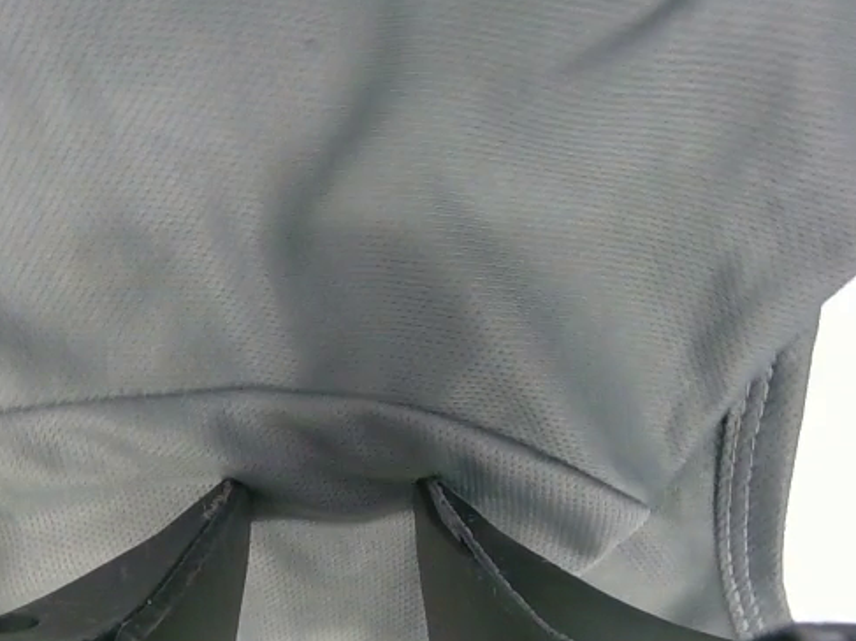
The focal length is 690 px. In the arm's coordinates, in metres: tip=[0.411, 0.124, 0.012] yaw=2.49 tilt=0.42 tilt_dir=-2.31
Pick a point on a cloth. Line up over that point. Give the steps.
Cloth: pixel (287, 190)
Going straight down, the gripper lands at: (327, 494)
Offset right in the picture ≈ -0.007 m
Offset up in the picture ≈ 0.064 m
Picture right, in the arm's axes = (cos(yaw), sin(yaw)) = (cos(2.49), sin(2.49)) = (-0.795, 0.606)
Picture up, in the arm's axes = (-sin(yaw), cos(yaw)) = (-0.606, -0.795)
Move = offset right × picture right + offset up × picture up = -0.007 × (-0.795, 0.606) + 0.064 × (-0.606, -0.795) = (-0.033, -0.055) m
New position = tip + move = (0.411, 0.124) + (-0.033, -0.055) = (0.378, 0.069) m
Length of the move = √((-0.033)² + (-0.055)²) = 0.064 m
Already lined up (within 0.02 m)? 0.064 ≥ 0.02, so no
